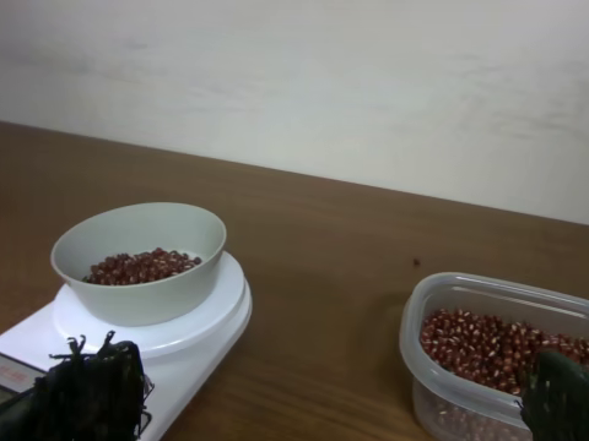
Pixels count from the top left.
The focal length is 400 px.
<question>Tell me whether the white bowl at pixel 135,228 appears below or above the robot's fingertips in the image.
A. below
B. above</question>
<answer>B.</answer>
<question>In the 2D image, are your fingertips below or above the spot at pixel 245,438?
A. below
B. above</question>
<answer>B.</answer>
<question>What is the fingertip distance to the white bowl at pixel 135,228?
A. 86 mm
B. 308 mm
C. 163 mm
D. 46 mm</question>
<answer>B.</answer>
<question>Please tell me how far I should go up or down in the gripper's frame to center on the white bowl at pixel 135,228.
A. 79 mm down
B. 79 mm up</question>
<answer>A.</answer>
